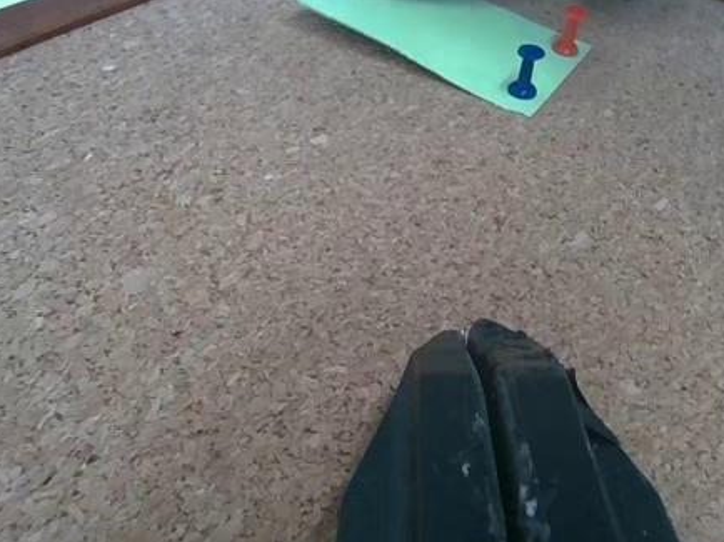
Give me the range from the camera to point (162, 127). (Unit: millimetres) It's roughly 150 mm from the lens.
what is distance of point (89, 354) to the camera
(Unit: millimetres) The depth is 107 mm.
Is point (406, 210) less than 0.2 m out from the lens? yes
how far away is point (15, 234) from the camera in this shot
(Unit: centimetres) Maybe 12.5 cm.
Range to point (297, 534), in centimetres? Point (297, 534) sits about 8.8 cm away.
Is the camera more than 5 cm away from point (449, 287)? yes
